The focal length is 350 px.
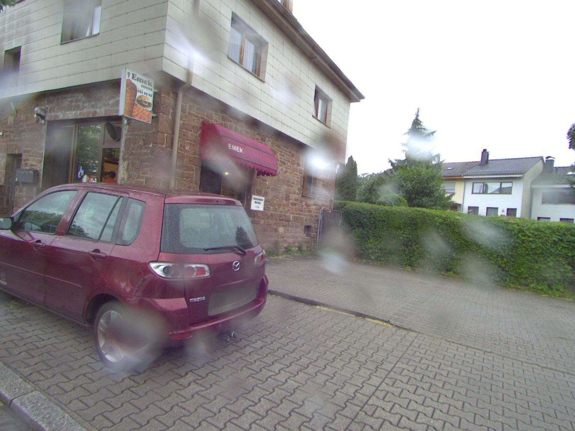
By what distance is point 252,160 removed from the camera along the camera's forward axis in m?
9.11

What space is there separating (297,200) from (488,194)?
1306 inches

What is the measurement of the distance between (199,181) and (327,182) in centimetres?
738

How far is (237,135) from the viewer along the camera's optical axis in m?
9.02

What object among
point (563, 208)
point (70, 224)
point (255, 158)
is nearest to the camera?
point (70, 224)

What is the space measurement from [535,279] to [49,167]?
14.2 metres

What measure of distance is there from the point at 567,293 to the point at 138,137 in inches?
472

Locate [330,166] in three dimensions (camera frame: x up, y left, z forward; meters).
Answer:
(1.98, -1.80, 14.94)

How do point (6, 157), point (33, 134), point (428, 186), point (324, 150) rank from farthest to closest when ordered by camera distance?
point (428, 186) > point (324, 150) > point (6, 157) > point (33, 134)

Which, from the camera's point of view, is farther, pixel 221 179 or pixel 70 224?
pixel 221 179

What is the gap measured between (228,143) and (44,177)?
18.0 ft

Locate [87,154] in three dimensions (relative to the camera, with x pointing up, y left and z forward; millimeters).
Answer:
(1514, 5160, 9413)

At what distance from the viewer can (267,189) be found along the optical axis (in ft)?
36.7

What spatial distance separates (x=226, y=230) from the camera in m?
3.83

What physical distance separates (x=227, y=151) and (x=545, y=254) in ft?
31.3

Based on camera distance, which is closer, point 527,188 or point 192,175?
point 192,175

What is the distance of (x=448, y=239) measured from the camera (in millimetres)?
11478

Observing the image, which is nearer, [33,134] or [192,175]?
[192,175]

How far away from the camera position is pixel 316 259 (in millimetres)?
11892

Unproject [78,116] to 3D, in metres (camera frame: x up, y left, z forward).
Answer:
(2.38, 5.21, 9.15)

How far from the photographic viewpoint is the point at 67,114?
9446 millimetres

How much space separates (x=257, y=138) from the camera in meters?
10.5

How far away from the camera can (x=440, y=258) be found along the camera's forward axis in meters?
11.6
